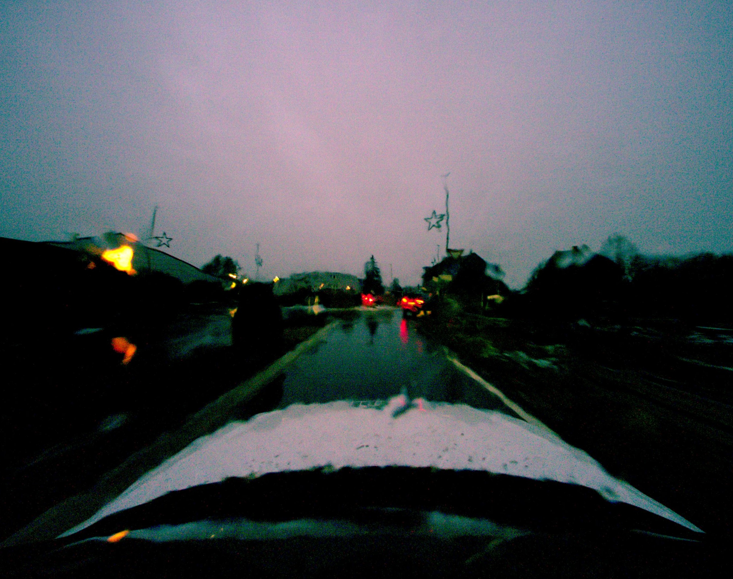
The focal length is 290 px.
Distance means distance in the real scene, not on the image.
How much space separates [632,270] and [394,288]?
153 feet

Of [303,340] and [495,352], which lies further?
[303,340]

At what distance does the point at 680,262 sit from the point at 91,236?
70.3 m

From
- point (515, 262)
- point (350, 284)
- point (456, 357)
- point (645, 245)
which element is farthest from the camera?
point (350, 284)

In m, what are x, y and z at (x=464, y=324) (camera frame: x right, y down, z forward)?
(4.16, 1.46, 12.00)

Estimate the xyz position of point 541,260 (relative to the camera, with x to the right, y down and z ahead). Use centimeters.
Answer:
(2295, -373, 3721)

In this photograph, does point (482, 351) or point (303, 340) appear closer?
point (482, 351)

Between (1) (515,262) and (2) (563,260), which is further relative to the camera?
(2) (563,260)

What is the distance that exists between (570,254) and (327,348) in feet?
192

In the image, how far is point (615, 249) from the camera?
19533 mm

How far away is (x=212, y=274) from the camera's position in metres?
50.8

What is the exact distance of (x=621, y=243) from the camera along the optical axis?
19473 mm

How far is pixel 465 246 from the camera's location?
570 inches

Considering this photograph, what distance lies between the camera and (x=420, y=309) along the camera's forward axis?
68.3 ft

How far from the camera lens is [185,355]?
4.67 meters

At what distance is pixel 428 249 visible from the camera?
1493 centimetres

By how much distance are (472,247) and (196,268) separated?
126 ft

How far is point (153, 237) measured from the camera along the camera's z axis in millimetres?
23515

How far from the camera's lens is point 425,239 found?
1492 centimetres

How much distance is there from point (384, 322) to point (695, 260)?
4008 centimetres

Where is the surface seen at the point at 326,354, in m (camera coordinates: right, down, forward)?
(-1.02, 1.64, 7.29)

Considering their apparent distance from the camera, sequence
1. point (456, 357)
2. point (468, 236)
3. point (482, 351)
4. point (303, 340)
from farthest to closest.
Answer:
point (468, 236) → point (303, 340) → point (482, 351) → point (456, 357)

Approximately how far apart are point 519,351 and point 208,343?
25.3 feet
